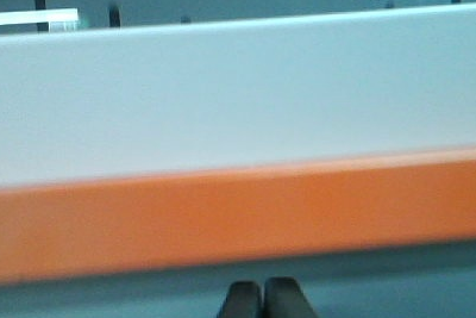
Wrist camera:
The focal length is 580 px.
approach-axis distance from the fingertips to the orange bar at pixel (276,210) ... 1.6 in
